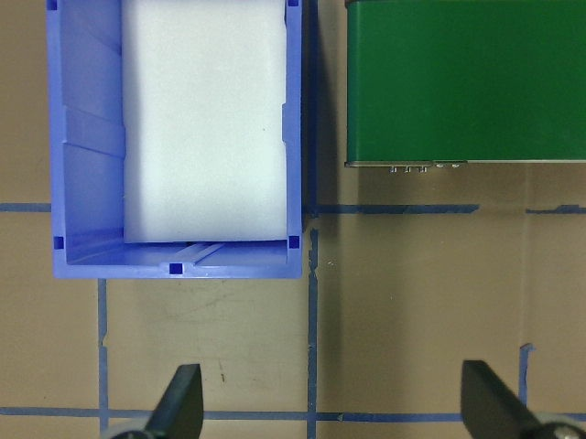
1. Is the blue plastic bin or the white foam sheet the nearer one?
the blue plastic bin
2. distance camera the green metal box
394 mm
